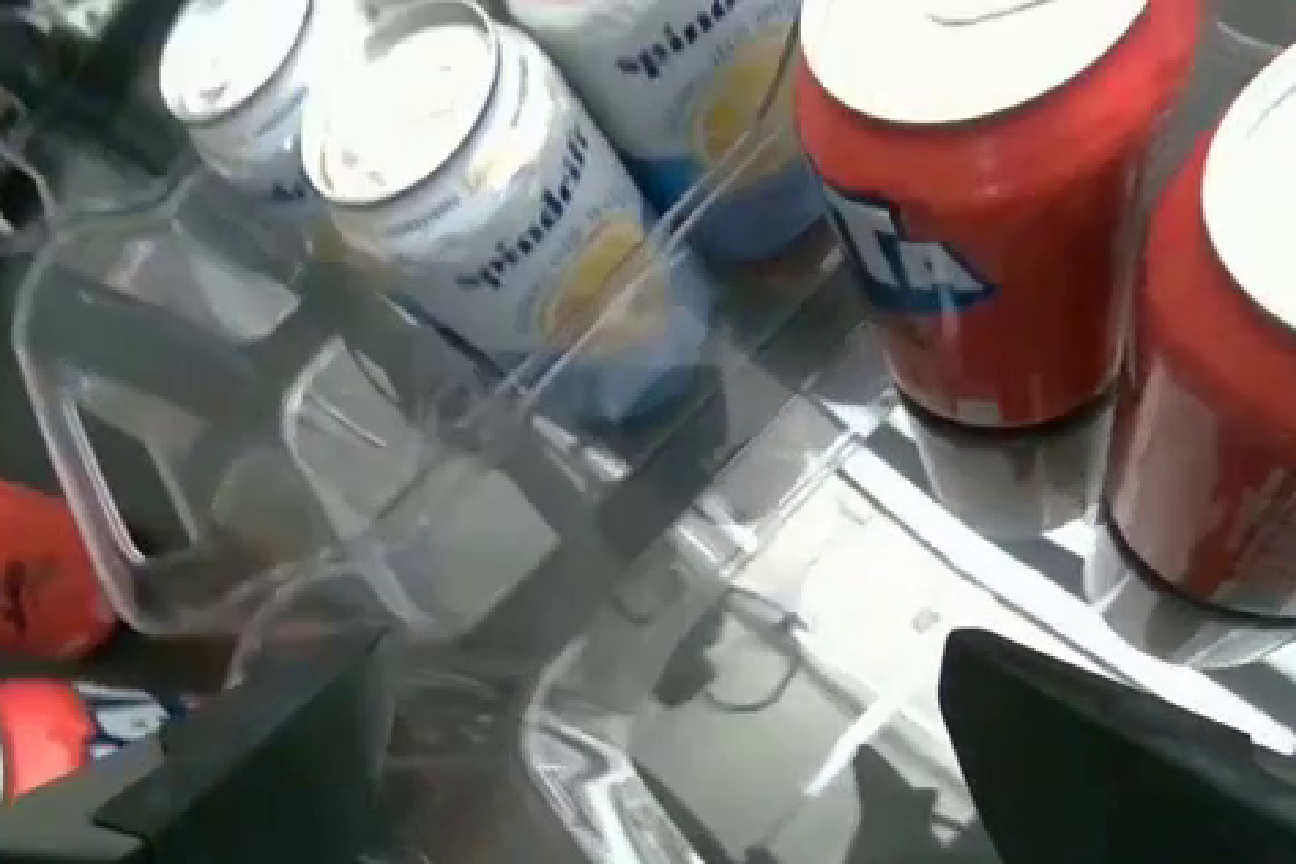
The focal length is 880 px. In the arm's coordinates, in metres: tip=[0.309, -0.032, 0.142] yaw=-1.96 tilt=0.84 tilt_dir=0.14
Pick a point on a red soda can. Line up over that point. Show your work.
Red soda can: pixel (1283, 455)
Going straight down, the gripper lands at: (901, 729)
Error right in the image ≈ 0.072 m
Error up in the image ≈ 0.026 m
Image right, in the arm's axes = (cos(yaw), sin(yaw)) = (cos(-1.96), sin(-1.96)) = (-0.379, -0.925)
Image up, in the arm's axes = (-sin(yaw), cos(yaw)) = (0.925, -0.379)
Move = error right × image right + error up × image up = 0.072 × (-0.379, -0.925) + 0.026 × (0.925, -0.379) = (-0.003, -0.076) m
New position = tip + move = (0.309, -0.032) + (-0.003, -0.076) = (0.306, -0.108) m
Length of the move = √((-0.003)² + (-0.076)²) = 0.076 m
Already lined up (within 0.02 m)? 0.076 ≥ 0.02, so no
